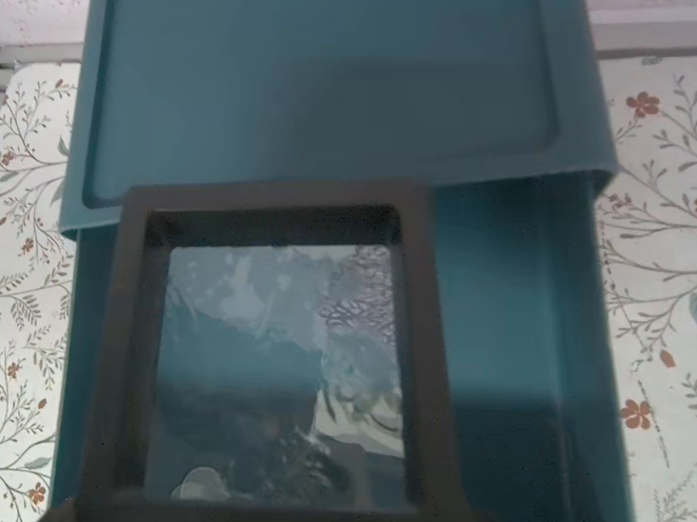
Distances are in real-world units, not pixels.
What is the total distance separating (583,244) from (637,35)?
31.1 cm

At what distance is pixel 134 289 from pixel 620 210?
34.3cm

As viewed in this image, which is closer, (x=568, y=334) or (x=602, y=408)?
(x=602, y=408)

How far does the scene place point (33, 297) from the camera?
17.15 inches

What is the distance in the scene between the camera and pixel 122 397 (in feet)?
0.339

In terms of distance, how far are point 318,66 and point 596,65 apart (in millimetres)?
83

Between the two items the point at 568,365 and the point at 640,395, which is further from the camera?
the point at 640,395

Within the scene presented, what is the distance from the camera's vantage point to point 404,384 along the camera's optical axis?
112 mm

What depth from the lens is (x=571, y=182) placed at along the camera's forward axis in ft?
0.552

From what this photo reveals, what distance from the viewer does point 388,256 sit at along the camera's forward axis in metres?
0.135

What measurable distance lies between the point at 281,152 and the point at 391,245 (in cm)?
5.6

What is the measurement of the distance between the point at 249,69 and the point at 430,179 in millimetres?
77

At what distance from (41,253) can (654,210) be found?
0.505m

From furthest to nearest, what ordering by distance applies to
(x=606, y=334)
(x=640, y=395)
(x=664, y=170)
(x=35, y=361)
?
(x=35, y=361) → (x=664, y=170) → (x=640, y=395) → (x=606, y=334)

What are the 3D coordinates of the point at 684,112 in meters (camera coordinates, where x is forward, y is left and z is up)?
(0.377, -0.220, 0.093)

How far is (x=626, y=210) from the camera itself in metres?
0.367

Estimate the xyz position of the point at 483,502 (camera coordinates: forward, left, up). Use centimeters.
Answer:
(20.1, -4.9, -8.5)

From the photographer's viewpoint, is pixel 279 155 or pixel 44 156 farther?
pixel 44 156

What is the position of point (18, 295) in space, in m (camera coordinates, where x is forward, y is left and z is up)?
(0.439, 0.323, -0.032)

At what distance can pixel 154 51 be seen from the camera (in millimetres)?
190

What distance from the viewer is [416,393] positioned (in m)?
0.105

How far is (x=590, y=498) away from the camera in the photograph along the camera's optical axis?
0.562 ft

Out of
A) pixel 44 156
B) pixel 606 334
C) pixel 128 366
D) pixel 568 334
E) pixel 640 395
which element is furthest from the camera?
pixel 44 156
